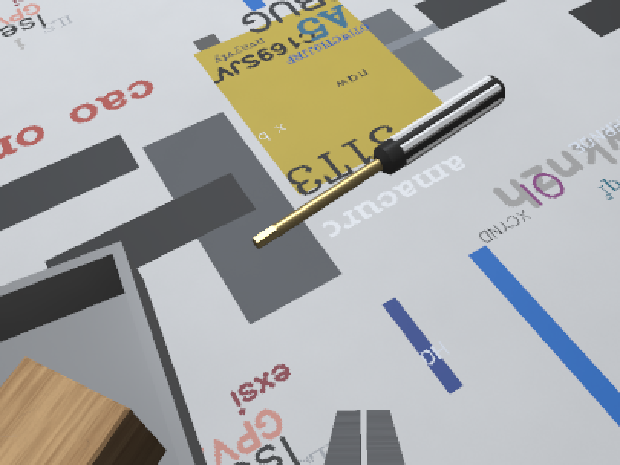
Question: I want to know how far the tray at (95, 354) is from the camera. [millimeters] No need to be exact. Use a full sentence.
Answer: The z-distance from the camera to the tray at (95, 354) is 255 mm.

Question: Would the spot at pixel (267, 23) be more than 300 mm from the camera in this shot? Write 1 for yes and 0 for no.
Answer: 1

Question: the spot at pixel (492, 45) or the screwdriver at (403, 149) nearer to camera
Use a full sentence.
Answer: When the spot at pixel (492, 45) and the screwdriver at (403, 149) are compared by distance to the camera, the closer is the screwdriver at (403, 149).

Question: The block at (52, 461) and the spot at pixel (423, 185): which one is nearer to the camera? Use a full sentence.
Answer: Depth-wise, of the block at (52, 461) and the spot at pixel (423, 185), the nearer is the block at (52, 461).

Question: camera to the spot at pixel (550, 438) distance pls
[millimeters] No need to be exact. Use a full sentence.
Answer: From the viewpoint of this photo, the spot at pixel (550, 438) is 221 mm away.

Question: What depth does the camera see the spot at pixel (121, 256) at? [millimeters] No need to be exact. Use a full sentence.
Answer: The spot at pixel (121, 256) sits 249 mm from the camera.

